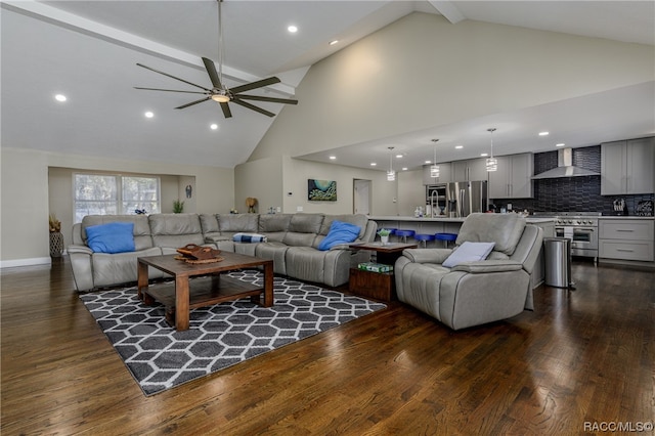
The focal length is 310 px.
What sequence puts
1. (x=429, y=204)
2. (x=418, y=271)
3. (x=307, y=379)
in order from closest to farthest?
(x=307, y=379), (x=418, y=271), (x=429, y=204)

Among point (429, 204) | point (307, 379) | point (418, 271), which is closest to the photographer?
point (307, 379)

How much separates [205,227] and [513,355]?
5211 mm

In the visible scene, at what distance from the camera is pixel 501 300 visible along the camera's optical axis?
2785 millimetres

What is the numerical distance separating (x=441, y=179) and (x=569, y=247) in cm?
441

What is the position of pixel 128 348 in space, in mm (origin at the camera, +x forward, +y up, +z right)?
(2396, -996, -1519)

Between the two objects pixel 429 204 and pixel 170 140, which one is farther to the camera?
pixel 429 204

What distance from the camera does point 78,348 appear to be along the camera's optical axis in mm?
2416

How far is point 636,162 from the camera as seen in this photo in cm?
574

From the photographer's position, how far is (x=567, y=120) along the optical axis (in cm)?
439

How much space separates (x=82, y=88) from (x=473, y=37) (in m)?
6.02

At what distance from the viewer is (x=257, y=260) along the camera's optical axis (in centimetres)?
341

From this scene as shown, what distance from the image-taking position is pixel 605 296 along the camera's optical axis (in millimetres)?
3766

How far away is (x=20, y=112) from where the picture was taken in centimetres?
522

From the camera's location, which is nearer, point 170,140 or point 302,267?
point 302,267

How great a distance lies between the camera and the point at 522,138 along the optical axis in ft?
18.2

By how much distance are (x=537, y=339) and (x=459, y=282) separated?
745 millimetres

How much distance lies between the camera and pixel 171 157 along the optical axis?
757 centimetres

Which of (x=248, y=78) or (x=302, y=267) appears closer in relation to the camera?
(x=302, y=267)

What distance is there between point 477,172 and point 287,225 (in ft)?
16.1

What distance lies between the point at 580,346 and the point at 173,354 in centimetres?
305

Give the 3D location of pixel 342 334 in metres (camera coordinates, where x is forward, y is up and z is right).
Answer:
(2.67, -0.99, 0.13)

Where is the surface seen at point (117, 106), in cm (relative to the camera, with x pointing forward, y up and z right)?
(570, 201, -381)
